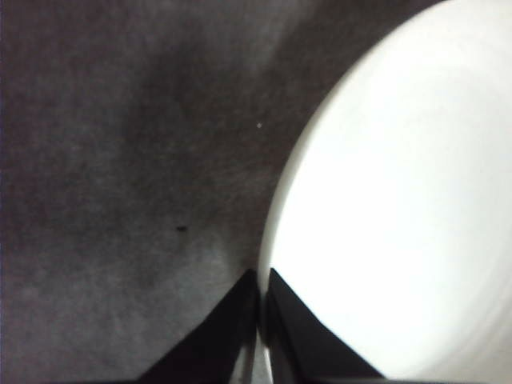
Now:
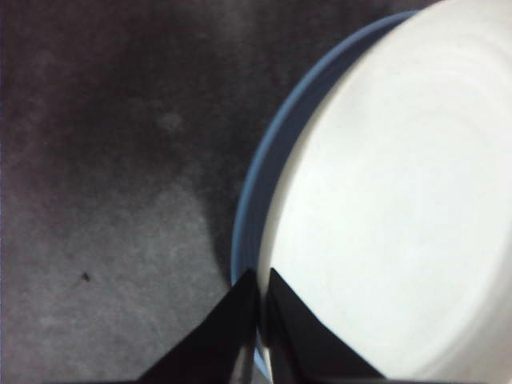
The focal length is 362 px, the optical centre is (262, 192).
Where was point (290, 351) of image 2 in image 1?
on the gripper
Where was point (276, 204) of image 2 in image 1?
moved
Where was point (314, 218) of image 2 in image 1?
out of view
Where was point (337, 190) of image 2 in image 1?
out of view
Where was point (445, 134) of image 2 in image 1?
out of view
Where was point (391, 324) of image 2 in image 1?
out of view
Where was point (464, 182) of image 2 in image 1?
out of view
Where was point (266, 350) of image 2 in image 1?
on the gripper
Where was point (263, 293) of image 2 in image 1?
on the gripper
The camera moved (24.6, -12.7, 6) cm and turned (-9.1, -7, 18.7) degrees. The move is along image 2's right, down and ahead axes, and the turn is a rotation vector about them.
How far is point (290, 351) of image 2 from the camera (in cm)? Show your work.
Match in image 1: it moves with the camera, so can't triangulate
Estimated depth ≈ 7.6 cm
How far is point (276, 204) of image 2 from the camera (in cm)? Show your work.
Match in image 1: it moved, so can't triangulate
Estimated depth ≈ 11.1 cm
